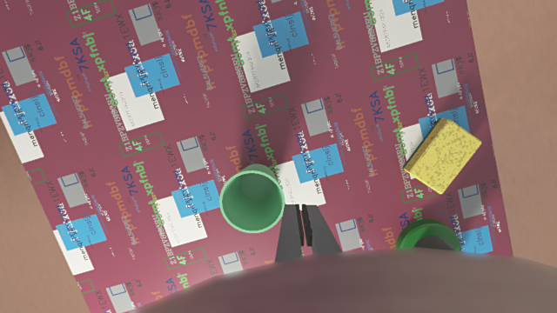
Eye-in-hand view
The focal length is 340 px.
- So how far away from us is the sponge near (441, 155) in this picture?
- 46.0 cm.
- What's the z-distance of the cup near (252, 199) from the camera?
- 49.8 cm.
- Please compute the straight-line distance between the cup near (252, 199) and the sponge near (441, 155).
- 26.7 cm.
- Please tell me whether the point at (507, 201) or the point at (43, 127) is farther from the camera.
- The point at (507, 201).
